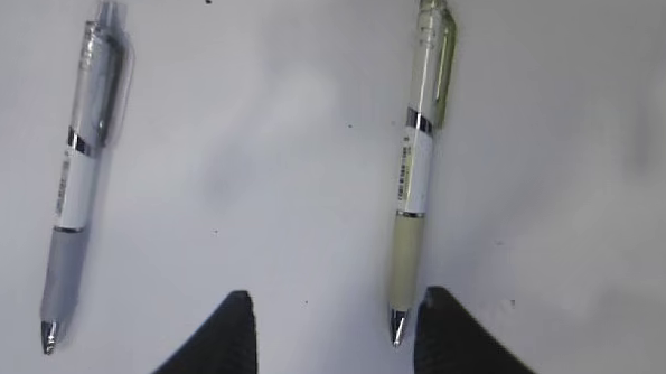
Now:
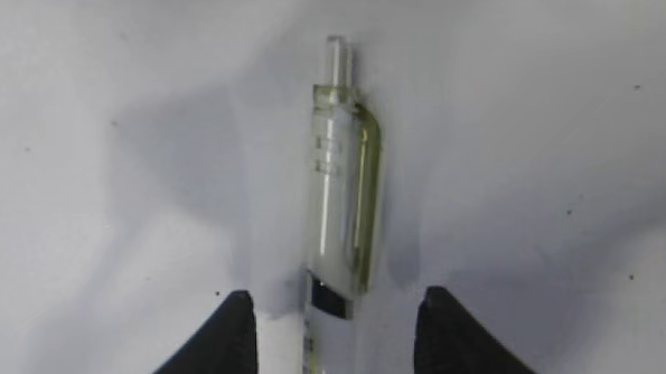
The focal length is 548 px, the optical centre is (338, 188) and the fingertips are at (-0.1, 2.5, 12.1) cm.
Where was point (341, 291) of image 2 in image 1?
[430, 119]
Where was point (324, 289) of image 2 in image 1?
[420, 116]
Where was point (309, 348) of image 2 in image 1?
[407, 153]
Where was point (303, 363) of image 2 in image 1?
[402, 164]
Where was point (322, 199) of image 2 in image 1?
[422, 63]
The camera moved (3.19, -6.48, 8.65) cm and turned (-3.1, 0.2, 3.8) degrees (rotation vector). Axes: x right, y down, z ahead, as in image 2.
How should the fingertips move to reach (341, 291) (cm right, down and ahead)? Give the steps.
In image 1: (430, 119)
Lens distortion: small
Corrected for the turn = (430, 119) rotated by (3.1, -0.2, -3.8) degrees = (423, 83)
Shift in y = 83 - 291 = -208 px
Pixels from centre = 83 - 188 = -105 px
Depth = (focal length * move down - pixels from centre * move ahead) / shift = (548 * (-6.48) - (-105) * 8.65) / (-208) = (-3551.04 - (-908.25)) / (-208) = -2642.79 / (-208) = 12.7 cm
Right of the camera = (x - centre x) * depth / focal length = (341 - 338) * 12.7 / 548 = 0.1 cm
Down from the camera = (y - centre y) * depth / focal length = (291 - 188) * 12.7 / 548 = 2.4 cm
From the fingertips = (right, down, depth) - fingertips = (0.1, 2.4, 12.7) - (-0.1, 2.5, 12.1) = (0.2, -0.1, 0.6) cm
Between the fingers? maybe
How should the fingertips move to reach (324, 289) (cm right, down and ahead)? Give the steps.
In image 1: (420, 116)
Lens distortion: small
Corrected for the turn = (420, 116) rotated by (3.1, -0.2, -3.8) degrees = (413, 80)
Shift in y = 80 - 289 = -209 px
Pixels from centre = 80 - 188 = -108 px
Depth = (focal length * move down - pixels from centre * move ahead) / shift = (548 * (-6.48) - (-108) * 8.65) / (-209) = (-3551.04 - (-934.2)) / (-209) = -2616.84 / (-209) = 12.5 cm
Right of the camera = (x - centre x) * depth / focal length = (324 - 338) * 12.5 / 548 = -0.3 cm
Down from the camera = (y - centre y) * depth / focal length = (289 - 188) * 12.5 / 548 = 2.3 cm
From the fingertips = (right, down, depth) - fingertips = (-0.3, 2.3, 12.5) - (-0.1, 2.5, 12.1) = (-0.2, -0.2, 0.4) cm
Between the fingers? yes
